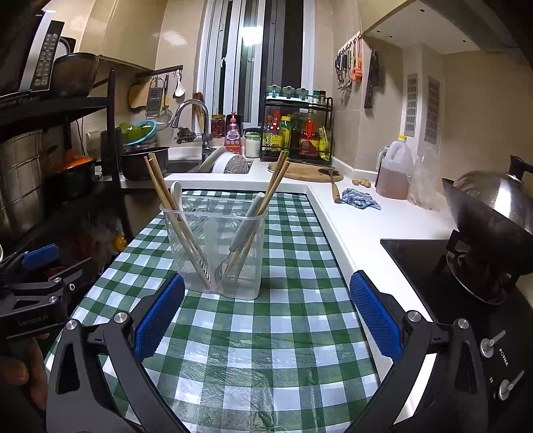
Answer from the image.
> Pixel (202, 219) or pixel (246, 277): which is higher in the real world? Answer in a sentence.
It's pixel (202, 219).
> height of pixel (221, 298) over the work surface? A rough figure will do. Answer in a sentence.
Its height is 0 mm.
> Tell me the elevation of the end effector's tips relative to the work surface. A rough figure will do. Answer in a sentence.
The tips are 171 mm up.
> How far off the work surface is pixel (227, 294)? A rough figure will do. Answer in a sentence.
It's 0 mm up.
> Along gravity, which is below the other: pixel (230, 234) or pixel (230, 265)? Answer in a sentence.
It's pixel (230, 265).
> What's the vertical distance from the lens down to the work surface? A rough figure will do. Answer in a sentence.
The camera is at 260 mm.
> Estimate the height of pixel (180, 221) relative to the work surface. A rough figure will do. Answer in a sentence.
Its height is 134 mm.
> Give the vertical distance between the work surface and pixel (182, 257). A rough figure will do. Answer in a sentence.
It's 68 mm up.
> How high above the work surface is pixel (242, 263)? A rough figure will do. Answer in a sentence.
Its height is 70 mm.
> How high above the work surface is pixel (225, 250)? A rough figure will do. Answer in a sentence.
Its height is 90 mm.
